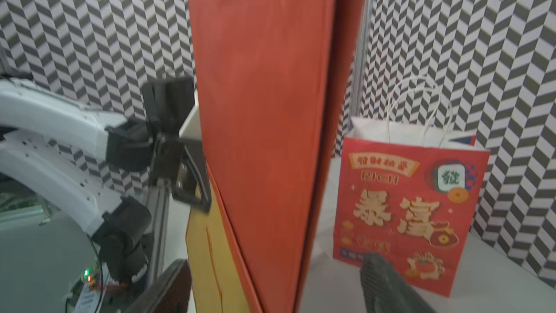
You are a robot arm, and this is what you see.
The distance between the lens and the printed bag @ [407, 210] is 39 centimeters.
